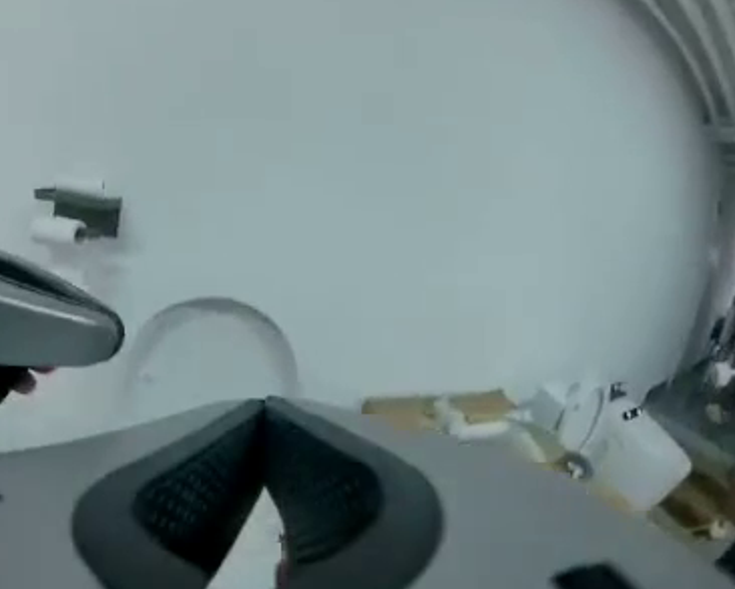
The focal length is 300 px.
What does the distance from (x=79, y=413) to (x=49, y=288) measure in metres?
0.837

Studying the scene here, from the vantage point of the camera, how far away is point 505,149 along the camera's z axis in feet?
2.749

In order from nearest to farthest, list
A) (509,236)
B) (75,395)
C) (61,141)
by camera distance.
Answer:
1. (61,141)
2. (75,395)
3. (509,236)

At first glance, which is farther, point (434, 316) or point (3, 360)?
point (434, 316)

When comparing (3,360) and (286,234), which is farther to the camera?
(286,234)

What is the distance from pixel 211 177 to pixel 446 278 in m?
0.666

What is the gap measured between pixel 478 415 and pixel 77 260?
1.144 meters

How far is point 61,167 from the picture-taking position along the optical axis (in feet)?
1.268

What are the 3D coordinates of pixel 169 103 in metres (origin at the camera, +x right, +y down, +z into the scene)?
(-0.390, -0.399, 0.454)

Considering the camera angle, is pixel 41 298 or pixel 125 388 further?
pixel 125 388

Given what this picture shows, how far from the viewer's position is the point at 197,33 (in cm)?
42.5

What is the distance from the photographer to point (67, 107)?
34.9 centimetres

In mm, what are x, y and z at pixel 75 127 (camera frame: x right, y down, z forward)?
(-596, -348, 374)

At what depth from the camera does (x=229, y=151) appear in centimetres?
54.4

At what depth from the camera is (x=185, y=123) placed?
48.4cm

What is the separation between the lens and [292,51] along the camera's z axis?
525 mm

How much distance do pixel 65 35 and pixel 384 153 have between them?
815 mm

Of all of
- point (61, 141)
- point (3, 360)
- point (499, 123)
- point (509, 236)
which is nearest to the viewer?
point (3, 360)

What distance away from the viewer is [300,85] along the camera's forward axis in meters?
0.559

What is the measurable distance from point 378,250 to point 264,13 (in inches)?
24.63

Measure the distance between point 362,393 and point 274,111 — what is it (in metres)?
0.777

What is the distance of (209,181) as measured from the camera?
54.7 centimetres

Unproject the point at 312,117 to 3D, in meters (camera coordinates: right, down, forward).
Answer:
(-0.104, -0.390, 0.594)
